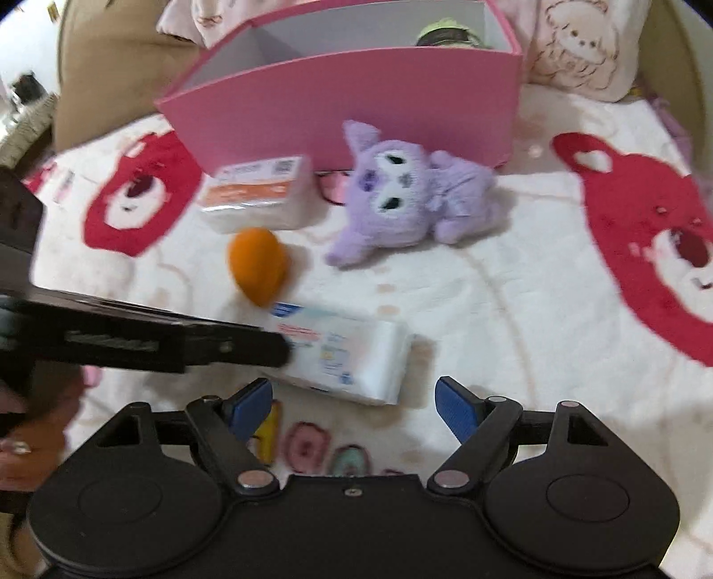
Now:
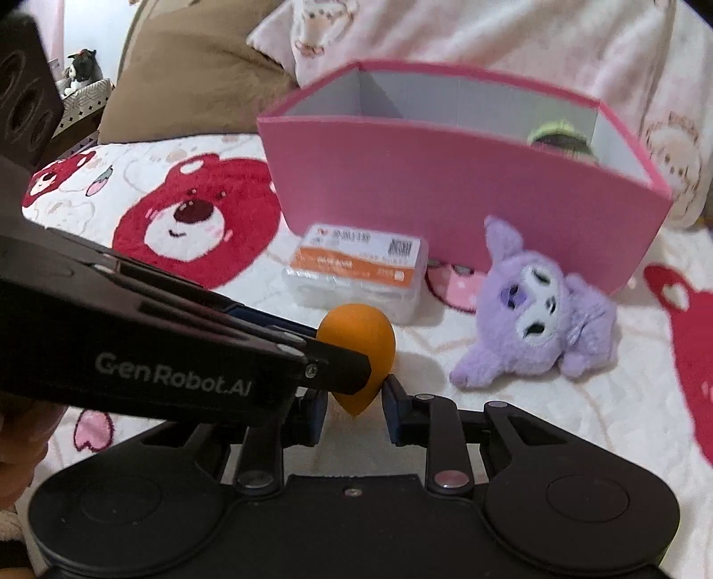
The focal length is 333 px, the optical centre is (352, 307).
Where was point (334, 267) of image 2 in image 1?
[233, 197]
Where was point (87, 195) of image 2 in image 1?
[58, 202]
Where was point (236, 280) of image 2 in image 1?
[175, 229]
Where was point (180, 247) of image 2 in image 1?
[134, 218]
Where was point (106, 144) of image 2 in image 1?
[64, 152]
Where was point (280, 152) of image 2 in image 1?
[180, 122]
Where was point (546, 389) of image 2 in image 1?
[422, 257]
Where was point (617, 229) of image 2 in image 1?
[470, 99]
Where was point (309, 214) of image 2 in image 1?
[215, 162]
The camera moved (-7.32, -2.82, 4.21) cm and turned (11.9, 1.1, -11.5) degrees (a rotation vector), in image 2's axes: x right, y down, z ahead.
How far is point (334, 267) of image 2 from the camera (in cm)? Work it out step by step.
Same point in image 1: (233, 197)
Lens distortion: too large to triangulate
Depth ≈ 21.0 cm
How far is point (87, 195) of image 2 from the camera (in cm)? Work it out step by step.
Same point in image 1: (58, 202)
Lens distortion: too large to triangulate
Depth ≈ 38.8 cm
